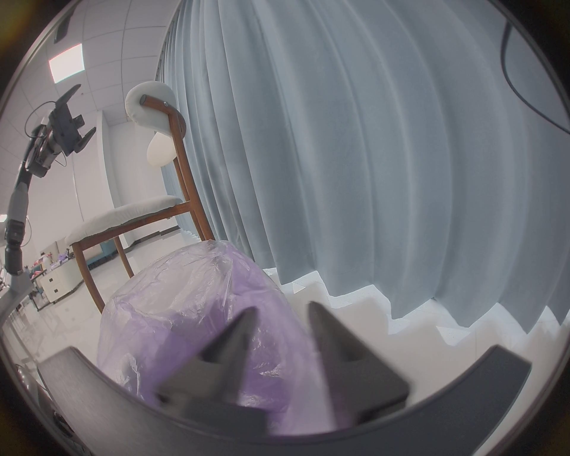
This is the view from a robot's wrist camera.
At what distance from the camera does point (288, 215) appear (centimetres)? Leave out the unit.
49.0
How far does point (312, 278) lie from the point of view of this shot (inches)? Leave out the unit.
22.7
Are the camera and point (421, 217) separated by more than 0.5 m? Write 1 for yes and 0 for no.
0
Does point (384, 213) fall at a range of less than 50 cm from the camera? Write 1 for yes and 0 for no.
1
